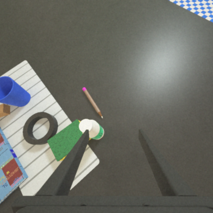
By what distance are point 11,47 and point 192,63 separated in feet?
2.655

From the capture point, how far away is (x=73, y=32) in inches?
21.81

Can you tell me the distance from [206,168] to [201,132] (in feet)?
0.320

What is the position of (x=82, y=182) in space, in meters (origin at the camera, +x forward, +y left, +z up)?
(0.332, 0.068, -0.221)

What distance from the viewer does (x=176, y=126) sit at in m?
0.348

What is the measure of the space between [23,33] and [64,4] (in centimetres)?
27.2

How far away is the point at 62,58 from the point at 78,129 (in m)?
0.336

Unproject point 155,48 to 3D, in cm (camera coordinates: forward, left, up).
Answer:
(45.9, -20.2, 23.7)

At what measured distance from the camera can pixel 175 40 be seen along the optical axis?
45.9 cm

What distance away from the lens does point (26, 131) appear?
38.2 centimetres

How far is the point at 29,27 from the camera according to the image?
0.608 meters

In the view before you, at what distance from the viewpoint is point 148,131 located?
0.355m

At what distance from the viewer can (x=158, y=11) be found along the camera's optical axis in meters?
0.529

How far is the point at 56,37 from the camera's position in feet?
1.825

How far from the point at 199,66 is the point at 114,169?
0.464m

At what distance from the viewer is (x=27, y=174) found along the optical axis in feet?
1.177

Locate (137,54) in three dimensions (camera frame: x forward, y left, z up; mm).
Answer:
(460, -129, 210)
